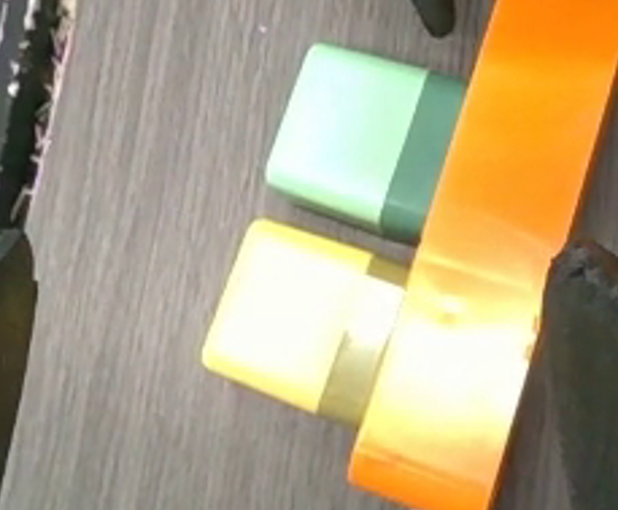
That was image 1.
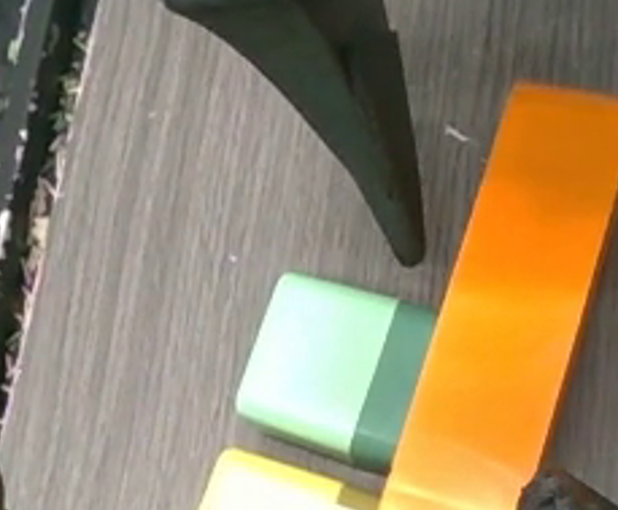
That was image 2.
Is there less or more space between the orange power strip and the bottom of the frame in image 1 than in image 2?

More

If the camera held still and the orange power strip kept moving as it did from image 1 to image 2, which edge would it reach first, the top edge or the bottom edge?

The bottom edge

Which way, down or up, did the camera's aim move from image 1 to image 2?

Up

